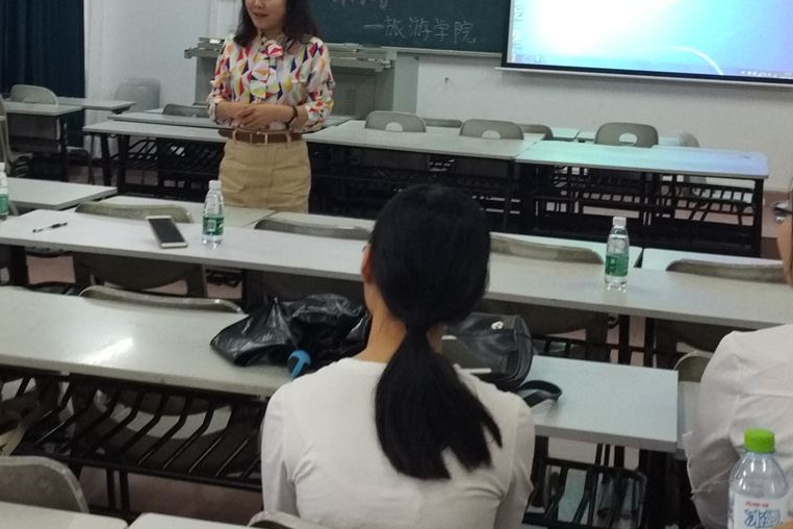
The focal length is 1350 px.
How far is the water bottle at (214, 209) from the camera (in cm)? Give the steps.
Edge pixels: (214, 180), (212, 247)
Real size ≈ 19.9 cm
Size in the image = sqrt((214 - 212)^2 + (247 - 180)^2) = 67 px
Distance = focal length * real size / size in the image = 1350 * 19.9 / 67 = 401.0 cm
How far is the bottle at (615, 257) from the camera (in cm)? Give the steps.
Edge pixels: (617, 216), (616, 290)
Real size ≈ 18.9 cm
Size in the image = sqrt((617 - 616)^2 + (290 - 216)^2) = 74 px
Distance = focal length * real size / size in the image = 1350 * 18.9 / 74 = 344.8 cm
